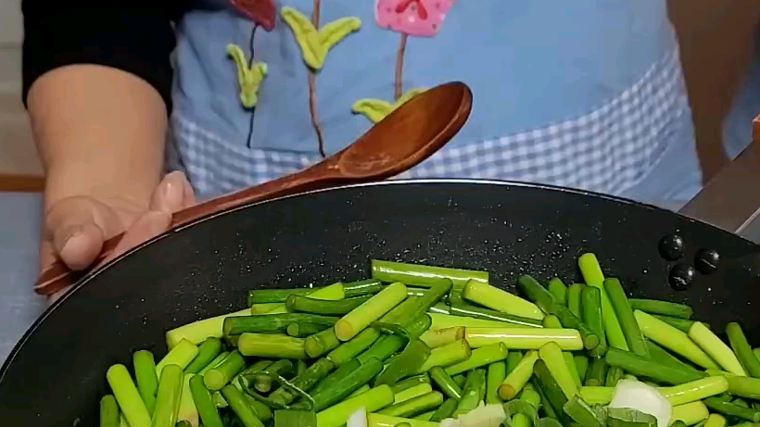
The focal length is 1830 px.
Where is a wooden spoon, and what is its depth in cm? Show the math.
Pixel: (328, 173)
Opposite edges: (32, 287), (470, 102)
Size in the image = sqrt((470 - 32)^2 + (287 - 102)^2) = 475 px
Physical size ≈ 19.0 cm
Depth = focal length * physical size / size in the image = 1830 * 19.0 / 475 = 73.2 cm
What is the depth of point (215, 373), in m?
0.680
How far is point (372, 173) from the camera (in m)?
0.731
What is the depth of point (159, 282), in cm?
69.5
